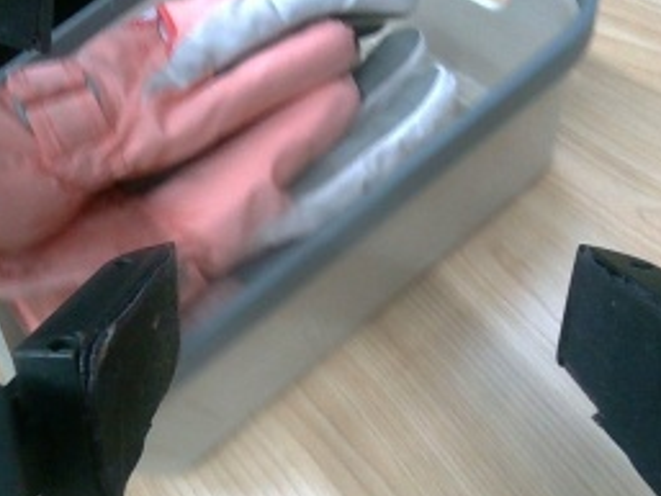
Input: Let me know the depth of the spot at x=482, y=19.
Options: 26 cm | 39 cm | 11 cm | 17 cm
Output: 26 cm
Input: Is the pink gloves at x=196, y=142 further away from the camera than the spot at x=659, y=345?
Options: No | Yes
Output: Yes
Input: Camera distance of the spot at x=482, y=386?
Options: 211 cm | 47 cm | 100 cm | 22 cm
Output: 22 cm
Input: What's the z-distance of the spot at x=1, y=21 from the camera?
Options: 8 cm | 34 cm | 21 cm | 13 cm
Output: 13 cm
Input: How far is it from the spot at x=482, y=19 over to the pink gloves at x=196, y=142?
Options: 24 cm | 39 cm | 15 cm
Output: 15 cm
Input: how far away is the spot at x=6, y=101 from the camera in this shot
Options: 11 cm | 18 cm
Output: 18 cm
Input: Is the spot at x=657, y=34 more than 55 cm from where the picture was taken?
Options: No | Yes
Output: No
